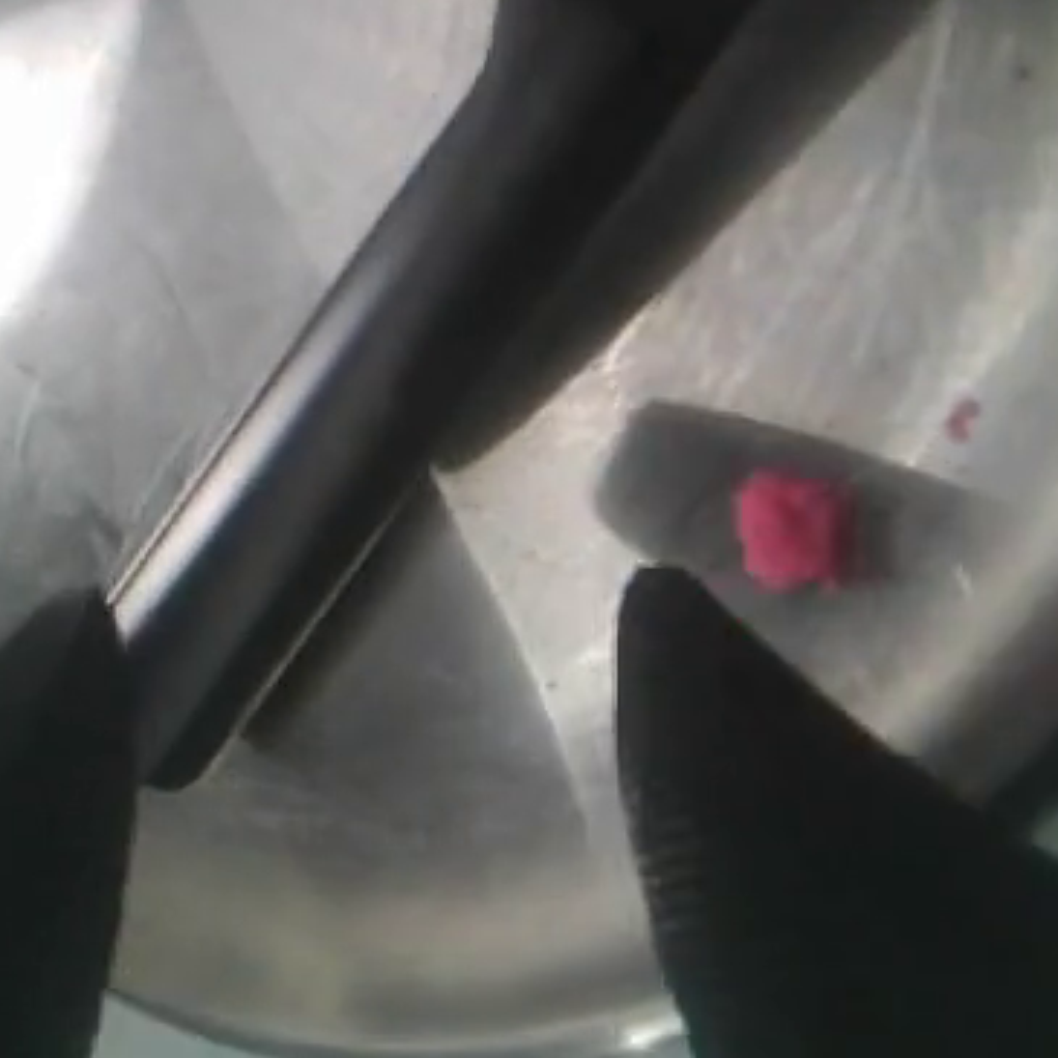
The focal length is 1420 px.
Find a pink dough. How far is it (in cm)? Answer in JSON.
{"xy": [789, 520], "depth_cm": 14.0}
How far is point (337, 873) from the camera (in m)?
0.181
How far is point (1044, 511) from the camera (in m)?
0.126
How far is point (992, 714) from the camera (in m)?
0.130
